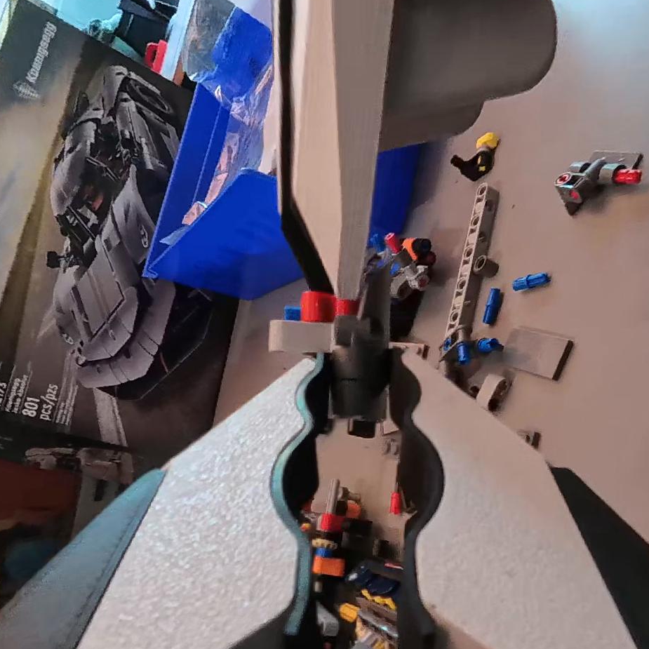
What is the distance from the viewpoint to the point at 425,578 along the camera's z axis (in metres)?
0.069

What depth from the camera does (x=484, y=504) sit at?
8.2cm

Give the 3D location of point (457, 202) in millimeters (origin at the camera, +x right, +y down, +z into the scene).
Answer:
(73, -61, 313)

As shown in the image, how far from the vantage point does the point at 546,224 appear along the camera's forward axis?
0.246m

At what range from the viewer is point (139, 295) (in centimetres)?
57.3

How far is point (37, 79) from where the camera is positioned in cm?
58.3

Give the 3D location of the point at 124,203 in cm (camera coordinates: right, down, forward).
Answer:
(-19.0, -10.7, 58.9)

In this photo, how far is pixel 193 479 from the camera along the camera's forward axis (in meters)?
0.090

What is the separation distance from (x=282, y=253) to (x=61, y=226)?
0.250 metres

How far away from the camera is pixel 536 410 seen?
0.692 feet

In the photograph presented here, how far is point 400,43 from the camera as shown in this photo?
129 millimetres

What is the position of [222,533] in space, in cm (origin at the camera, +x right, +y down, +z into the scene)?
(-1.5, 3.1, 7.9)

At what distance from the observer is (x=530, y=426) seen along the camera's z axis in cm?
21.0
